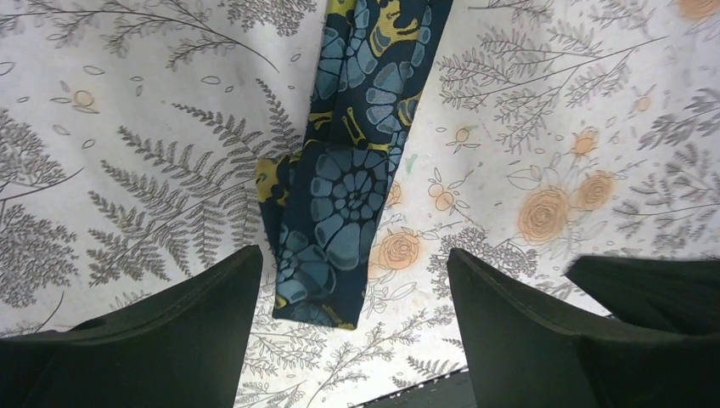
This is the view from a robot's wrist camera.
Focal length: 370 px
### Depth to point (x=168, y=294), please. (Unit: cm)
9.4

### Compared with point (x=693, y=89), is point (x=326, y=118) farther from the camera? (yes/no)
No.

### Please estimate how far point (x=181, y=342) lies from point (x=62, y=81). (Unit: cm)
15.7

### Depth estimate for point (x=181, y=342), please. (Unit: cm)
8.3

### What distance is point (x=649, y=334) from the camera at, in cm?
6.7

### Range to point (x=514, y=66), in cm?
21.4

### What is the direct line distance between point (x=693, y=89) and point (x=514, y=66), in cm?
14.1

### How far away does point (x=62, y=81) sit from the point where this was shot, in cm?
16.8

